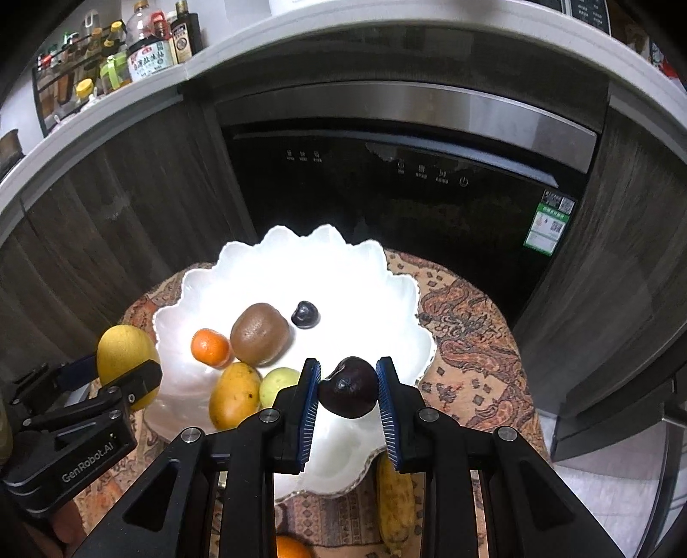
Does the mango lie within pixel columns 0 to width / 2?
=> yes
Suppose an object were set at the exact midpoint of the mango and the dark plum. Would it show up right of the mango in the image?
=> yes
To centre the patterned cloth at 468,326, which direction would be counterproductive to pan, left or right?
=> left
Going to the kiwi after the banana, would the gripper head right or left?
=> left
